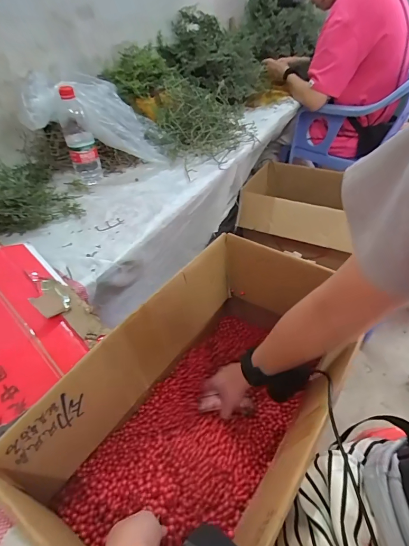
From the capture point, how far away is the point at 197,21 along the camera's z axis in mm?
1172

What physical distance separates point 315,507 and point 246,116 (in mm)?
1106

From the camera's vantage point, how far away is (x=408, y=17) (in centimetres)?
111.3

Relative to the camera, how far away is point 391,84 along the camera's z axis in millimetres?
1200

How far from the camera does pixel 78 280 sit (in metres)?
0.593

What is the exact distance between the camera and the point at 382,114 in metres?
1.240

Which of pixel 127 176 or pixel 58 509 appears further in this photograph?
pixel 127 176

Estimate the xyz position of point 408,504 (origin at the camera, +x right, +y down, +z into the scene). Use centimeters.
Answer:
(17.3, 19.6, 28.3)

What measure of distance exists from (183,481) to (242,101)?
112.2 cm

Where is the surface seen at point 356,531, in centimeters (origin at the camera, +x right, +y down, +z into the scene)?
(13.4, 22.8, 29.6)

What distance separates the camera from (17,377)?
1.406 feet

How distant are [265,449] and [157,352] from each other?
221 mm

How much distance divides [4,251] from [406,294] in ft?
1.894

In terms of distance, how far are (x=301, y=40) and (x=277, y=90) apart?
0.474 meters

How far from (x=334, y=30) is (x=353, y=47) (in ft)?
0.257

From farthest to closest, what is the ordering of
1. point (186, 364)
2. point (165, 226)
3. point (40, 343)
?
point (165, 226)
point (186, 364)
point (40, 343)

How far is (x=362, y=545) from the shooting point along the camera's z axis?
0.293 meters

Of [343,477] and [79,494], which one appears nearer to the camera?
[343,477]

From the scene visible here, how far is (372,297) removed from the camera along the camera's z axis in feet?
1.013

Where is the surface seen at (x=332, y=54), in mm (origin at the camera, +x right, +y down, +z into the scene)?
(411, -703, 1075)

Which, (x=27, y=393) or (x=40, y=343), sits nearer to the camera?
(x=27, y=393)

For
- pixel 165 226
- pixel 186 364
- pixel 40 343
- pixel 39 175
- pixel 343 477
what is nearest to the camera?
pixel 343 477

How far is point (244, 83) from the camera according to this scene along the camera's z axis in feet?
3.711
